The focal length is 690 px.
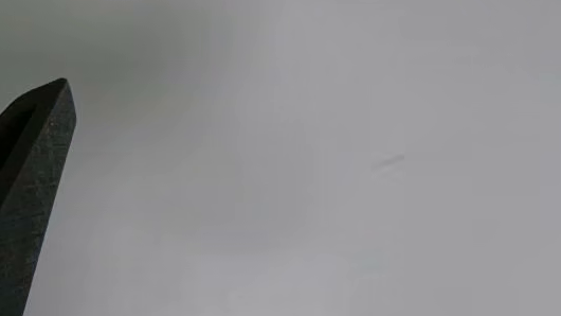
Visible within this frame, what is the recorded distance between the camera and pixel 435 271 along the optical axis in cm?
32.4

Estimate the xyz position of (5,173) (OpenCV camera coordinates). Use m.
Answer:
(-0.037, 0.002, 0.093)

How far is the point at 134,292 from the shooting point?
0.947ft

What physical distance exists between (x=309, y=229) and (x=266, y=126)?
0.050 metres

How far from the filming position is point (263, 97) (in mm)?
305

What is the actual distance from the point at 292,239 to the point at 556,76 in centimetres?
15.8

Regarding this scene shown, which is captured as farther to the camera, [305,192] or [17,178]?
[305,192]

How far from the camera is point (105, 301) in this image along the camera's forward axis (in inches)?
11.23

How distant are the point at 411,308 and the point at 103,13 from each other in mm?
191

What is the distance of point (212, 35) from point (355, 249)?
4.54 inches

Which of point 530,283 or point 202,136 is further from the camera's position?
point 530,283

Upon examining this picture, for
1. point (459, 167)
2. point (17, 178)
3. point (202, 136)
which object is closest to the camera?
point (17, 178)

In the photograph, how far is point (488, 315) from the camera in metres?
0.331

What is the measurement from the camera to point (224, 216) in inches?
11.77

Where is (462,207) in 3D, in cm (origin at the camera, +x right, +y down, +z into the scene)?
(8.6, 2.3, 32.9)

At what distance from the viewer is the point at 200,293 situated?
0.295 metres

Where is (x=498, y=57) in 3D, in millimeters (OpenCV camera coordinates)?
(107, -49, 336)

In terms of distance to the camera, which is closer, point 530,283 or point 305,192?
point 305,192

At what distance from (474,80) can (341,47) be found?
0.229ft

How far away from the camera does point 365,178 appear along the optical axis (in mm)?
316

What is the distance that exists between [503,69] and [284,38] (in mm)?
112

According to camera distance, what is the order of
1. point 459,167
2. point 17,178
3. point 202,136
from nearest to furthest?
point 17,178
point 202,136
point 459,167

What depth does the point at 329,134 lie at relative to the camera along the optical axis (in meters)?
0.312
